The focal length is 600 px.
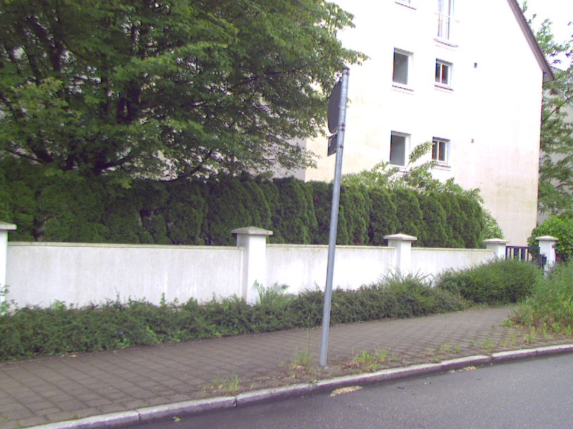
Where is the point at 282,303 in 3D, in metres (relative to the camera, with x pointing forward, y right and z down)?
(9.27, -0.06, 1.34)

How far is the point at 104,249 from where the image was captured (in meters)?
8.14

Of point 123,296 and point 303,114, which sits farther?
point 303,114

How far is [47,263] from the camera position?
7671 mm

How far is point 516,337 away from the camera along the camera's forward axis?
26.4 feet

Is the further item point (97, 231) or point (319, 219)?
point (319, 219)

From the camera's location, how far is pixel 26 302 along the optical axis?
7496mm

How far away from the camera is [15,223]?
727cm

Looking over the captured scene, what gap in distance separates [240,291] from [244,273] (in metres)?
0.29

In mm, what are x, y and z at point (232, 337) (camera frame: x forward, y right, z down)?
(8090, -737, 1616)

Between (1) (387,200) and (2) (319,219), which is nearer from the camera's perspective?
(2) (319,219)

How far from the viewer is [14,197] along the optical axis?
7.90m

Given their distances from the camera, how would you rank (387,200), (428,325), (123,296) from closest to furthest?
1. (123,296)
2. (428,325)
3. (387,200)

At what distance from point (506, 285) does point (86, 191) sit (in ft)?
29.9

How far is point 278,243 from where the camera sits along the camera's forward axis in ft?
33.2

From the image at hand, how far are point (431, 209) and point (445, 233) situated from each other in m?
0.65

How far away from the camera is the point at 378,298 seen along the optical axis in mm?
10536

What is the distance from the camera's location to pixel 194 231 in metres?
9.32

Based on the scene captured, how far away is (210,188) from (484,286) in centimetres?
639

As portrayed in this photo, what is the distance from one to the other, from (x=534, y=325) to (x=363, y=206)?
4225 mm

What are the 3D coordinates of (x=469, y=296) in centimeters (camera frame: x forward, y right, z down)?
(1270, 393, 171)

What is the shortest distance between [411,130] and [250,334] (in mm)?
13414

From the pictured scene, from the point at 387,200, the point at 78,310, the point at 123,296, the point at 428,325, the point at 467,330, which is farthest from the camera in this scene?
the point at 387,200
